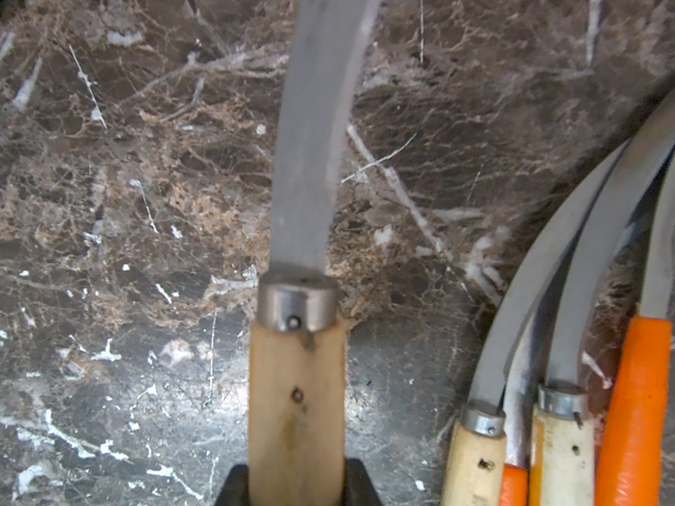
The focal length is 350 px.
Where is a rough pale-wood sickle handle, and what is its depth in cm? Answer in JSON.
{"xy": [296, 360], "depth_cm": 6.5}
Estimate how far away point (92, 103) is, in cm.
15.3
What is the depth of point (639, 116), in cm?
13.8
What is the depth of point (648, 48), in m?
0.134
